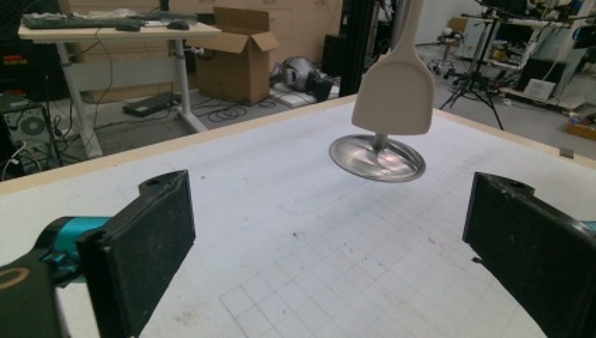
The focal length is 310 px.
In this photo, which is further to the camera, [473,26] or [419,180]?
[473,26]

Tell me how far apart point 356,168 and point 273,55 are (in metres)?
2.774

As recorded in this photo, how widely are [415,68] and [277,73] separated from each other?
2433mm

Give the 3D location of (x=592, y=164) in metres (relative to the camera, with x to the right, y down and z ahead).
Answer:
(0.538, -0.009, 0.554)

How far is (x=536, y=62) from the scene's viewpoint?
3.071 meters

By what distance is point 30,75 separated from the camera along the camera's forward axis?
196.2cm

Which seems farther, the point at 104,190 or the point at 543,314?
the point at 104,190

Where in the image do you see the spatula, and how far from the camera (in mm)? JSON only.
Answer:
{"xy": [394, 88], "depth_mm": 423}

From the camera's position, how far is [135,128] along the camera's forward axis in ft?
6.360

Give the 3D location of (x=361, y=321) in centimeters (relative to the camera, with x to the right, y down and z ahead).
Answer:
(5.0, 12.0, 23.9)

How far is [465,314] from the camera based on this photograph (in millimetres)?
250

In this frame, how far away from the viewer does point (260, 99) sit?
253.1cm

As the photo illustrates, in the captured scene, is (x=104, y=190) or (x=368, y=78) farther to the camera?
(x=368, y=78)

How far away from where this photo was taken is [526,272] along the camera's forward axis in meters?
0.071

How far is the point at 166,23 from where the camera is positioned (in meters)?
1.527

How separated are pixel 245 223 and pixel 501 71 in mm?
4392

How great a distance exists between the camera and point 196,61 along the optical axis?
2.460 meters

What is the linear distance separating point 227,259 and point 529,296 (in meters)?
0.251
